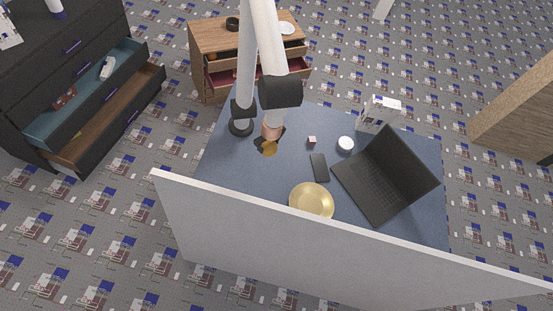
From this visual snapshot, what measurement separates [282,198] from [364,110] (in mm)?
618

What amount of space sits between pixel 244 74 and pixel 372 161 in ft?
2.505

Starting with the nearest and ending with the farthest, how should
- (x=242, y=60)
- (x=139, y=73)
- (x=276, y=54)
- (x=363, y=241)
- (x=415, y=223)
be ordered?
1. (x=276, y=54)
2. (x=363, y=241)
3. (x=242, y=60)
4. (x=415, y=223)
5. (x=139, y=73)

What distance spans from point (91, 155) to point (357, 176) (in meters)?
1.458

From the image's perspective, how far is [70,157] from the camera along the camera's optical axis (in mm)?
1745

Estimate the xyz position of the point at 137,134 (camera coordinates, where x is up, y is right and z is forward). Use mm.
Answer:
(147, -962, 2083)

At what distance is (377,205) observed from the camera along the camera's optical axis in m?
1.366

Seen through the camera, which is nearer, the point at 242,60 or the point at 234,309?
the point at 242,60

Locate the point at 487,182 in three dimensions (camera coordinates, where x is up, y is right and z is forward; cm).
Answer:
(-21.5, 168.5, 241.0)

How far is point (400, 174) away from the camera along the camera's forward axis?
138.0cm

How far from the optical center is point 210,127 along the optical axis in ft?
7.273

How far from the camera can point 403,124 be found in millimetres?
2577

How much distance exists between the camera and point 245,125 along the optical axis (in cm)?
140.4

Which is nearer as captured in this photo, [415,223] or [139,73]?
[415,223]

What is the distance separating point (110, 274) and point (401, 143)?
162.6cm

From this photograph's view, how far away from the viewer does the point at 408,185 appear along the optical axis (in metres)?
1.366

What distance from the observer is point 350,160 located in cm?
147.0

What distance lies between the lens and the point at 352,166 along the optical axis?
1.453 m

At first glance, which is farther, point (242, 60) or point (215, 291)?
point (215, 291)

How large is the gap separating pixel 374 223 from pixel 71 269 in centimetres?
157.7

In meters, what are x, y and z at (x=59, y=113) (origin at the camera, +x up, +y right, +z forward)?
(0.237, -1.235, 1.717)

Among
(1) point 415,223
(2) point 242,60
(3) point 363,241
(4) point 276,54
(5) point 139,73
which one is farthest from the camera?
(5) point 139,73

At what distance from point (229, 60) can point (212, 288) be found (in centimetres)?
135.9
